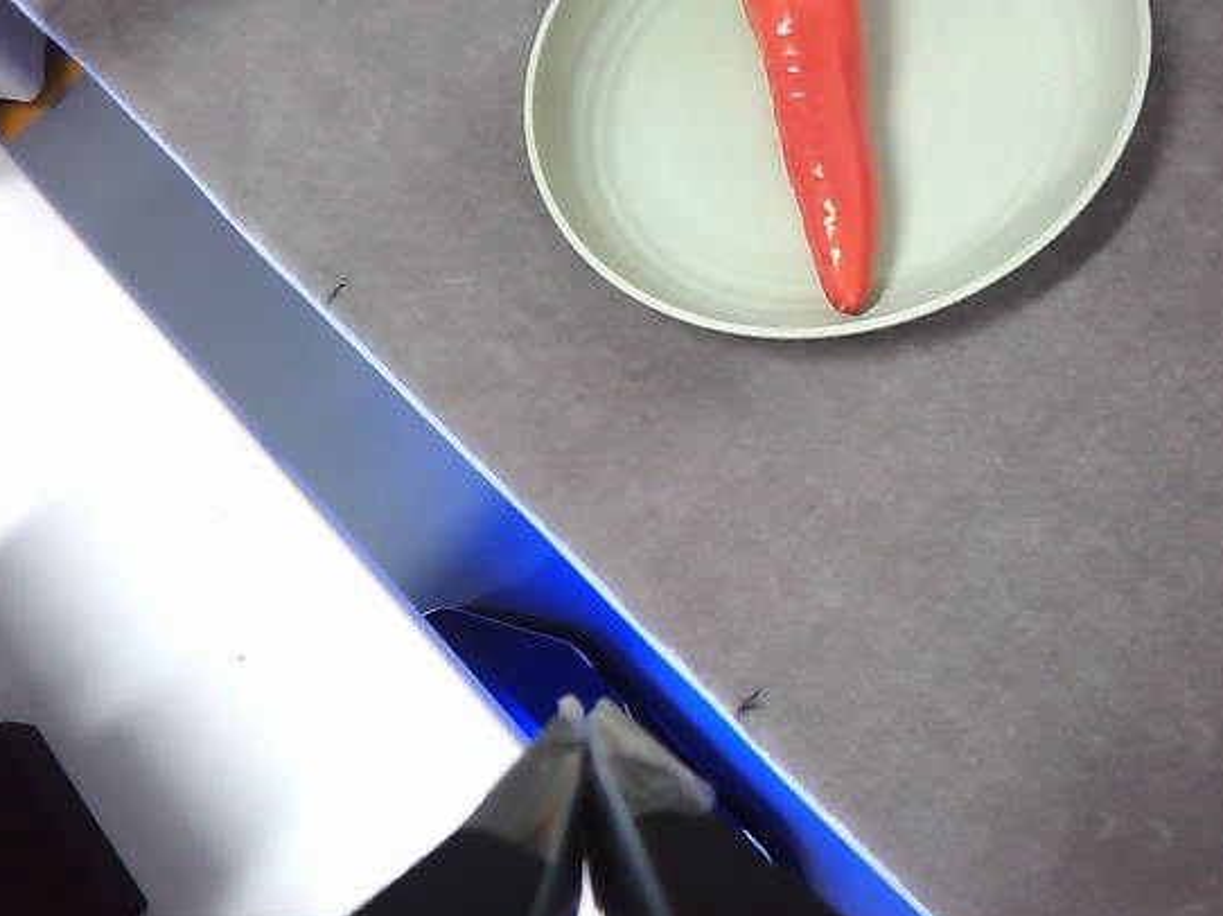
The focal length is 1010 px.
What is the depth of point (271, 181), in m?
0.404
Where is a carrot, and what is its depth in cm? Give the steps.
Position in the image: (822, 136)
Edge pixels: (783, 158), (873, 149)
Size in the image = √((873 − 783)² + (158 − 149)²) = 90 px
True size ≈ 2.8 cm
Depth = focal length × true size ÷ size in the image = 1010 × 2.8 ÷ 90 = 31.4 cm
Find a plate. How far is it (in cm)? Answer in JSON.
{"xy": [639, 183], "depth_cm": 36.4}
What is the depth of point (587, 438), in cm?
34.6
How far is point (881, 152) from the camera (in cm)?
34.6
